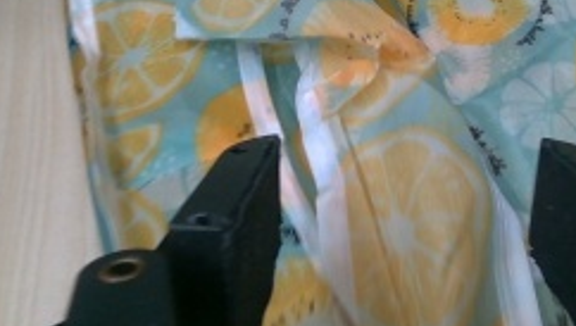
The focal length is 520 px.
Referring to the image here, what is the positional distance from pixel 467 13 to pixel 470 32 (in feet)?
0.04

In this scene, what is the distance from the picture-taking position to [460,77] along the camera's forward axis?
8.74 inches

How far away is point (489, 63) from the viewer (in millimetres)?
220

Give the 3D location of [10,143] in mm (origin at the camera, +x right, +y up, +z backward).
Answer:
(-126, 9, -256)

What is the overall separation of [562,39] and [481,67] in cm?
3.7

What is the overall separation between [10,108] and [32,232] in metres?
0.07

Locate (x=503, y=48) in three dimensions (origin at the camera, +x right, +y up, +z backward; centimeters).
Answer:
(9.7, 5.1, -22.0)

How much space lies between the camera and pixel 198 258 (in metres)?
0.07

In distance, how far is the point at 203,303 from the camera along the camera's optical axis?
0.07 meters

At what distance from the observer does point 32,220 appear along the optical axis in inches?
9.20

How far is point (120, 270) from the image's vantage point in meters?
0.07

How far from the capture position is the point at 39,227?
0.759 feet

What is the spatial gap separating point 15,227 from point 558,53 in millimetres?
242

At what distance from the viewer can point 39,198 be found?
0.781 ft

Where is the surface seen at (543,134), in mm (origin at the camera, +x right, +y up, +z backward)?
(104, 11, -198)

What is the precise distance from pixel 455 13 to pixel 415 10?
2.0 cm

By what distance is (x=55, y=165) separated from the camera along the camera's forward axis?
0.24 m
